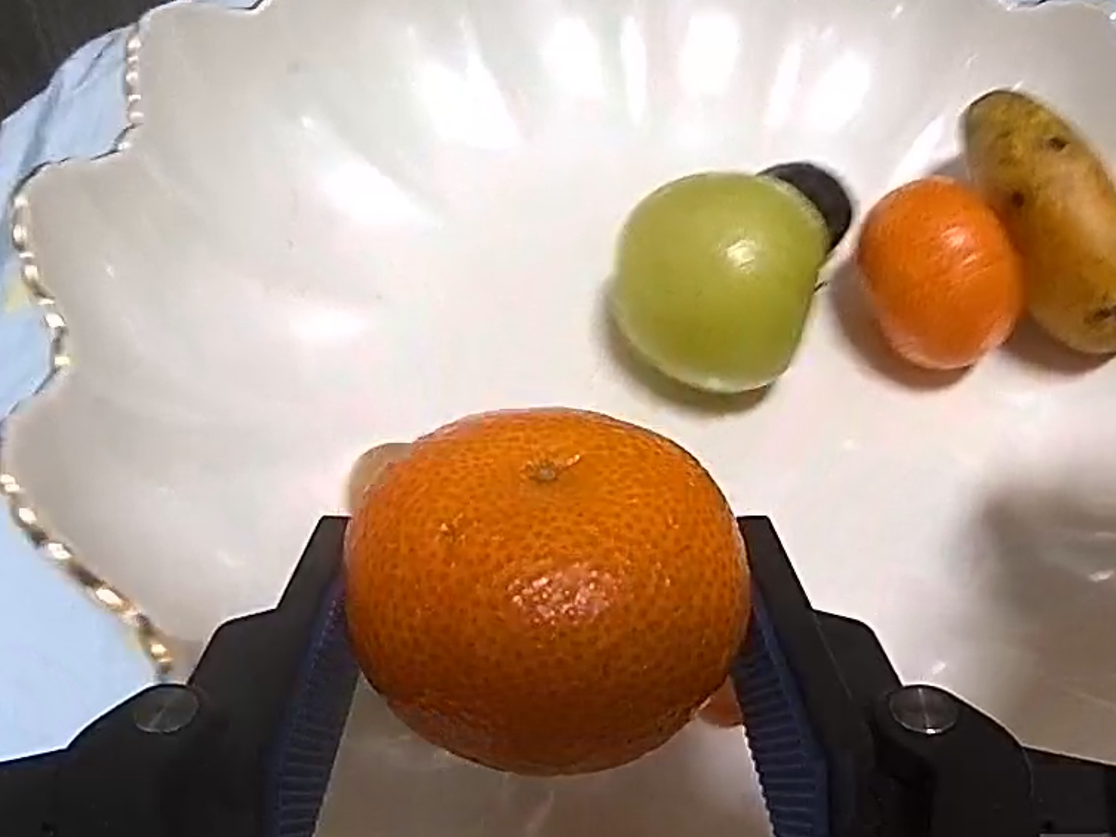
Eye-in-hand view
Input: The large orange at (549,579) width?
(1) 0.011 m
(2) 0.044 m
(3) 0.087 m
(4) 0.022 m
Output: (2)
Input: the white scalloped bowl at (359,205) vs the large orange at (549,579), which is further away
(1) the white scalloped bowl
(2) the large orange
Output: (1)
